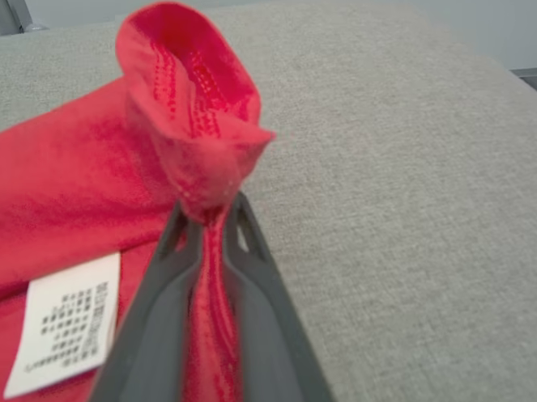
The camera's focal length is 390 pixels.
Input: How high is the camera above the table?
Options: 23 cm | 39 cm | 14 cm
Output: 14 cm
